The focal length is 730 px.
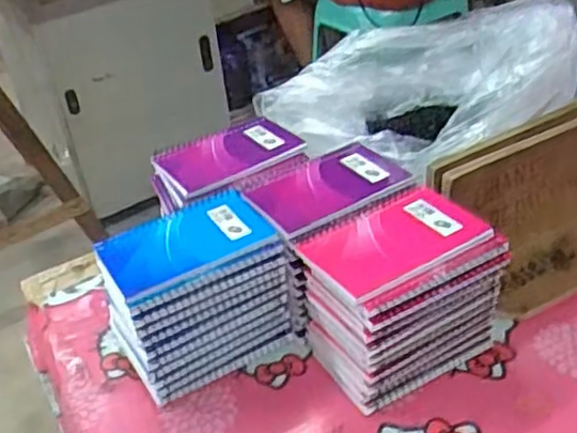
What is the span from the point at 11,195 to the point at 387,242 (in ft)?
6.156

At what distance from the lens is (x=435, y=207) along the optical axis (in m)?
0.592

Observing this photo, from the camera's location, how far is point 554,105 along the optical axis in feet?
2.204

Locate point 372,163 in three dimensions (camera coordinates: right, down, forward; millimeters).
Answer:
(76, -49, 664)

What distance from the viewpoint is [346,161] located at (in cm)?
66.4

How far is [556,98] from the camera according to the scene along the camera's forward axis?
2.199 feet

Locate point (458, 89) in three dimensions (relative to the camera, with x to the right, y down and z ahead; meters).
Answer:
(0.173, -0.129, 0.742)

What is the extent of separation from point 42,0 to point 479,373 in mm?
1312

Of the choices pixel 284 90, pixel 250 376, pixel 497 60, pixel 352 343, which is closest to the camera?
pixel 352 343

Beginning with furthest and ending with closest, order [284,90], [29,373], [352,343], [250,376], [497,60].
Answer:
[29,373]
[284,90]
[497,60]
[250,376]
[352,343]

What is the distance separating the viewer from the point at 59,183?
1.822 m

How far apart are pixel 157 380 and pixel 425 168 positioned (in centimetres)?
29.4

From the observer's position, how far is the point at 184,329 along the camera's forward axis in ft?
1.896

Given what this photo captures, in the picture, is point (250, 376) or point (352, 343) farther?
point (250, 376)

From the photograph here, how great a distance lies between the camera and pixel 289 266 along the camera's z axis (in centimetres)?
59.6

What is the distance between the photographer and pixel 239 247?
58.2 cm

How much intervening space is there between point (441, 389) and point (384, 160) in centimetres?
20.7

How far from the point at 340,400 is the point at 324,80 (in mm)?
324

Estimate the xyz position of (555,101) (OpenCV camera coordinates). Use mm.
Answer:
(244, -106, 670)

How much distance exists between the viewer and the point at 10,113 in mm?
1681

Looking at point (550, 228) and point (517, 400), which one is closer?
point (517, 400)

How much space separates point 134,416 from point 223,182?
216 mm
